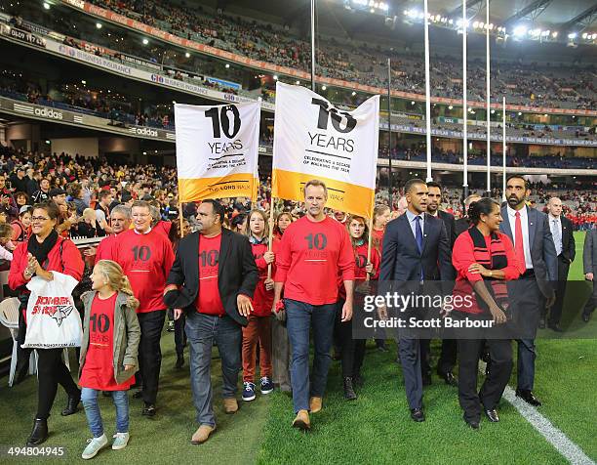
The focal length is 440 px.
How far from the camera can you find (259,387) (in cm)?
465

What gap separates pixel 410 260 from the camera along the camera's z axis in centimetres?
402

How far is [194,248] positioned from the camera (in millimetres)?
3771

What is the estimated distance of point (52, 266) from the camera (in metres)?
3.78

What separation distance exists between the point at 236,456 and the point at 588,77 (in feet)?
221

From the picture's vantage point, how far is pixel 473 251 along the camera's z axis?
3682 mm

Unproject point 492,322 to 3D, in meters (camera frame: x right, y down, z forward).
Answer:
(1.60, 0.75, 3.61)

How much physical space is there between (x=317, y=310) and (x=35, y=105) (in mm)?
23114

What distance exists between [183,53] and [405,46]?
2914 centimetres

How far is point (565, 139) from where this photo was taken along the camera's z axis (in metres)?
49.9

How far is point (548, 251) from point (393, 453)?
2.44 metres

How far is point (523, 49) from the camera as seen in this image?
53.6 meters

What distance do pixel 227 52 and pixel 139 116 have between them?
10129mm

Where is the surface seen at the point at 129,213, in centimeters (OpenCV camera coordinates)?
(-184, -21, 472)

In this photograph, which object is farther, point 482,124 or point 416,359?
point 482,124

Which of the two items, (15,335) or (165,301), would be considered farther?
(15,335)

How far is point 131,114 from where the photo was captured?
93.2 feet

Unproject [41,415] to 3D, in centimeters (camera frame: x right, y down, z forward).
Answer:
(-210, 150, 356)

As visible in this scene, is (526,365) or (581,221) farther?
(581,221)

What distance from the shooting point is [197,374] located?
3.63 meters

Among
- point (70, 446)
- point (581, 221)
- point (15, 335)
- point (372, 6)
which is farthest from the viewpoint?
point (372, 6)

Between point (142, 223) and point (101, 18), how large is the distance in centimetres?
2764

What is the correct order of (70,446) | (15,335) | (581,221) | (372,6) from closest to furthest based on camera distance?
(70,446), (15,335), (581,221), (372,6)
